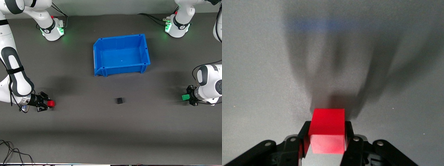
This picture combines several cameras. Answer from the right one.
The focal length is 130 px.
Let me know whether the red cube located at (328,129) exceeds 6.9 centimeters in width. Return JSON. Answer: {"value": false}
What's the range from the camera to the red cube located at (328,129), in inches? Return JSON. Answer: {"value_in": 5.2}
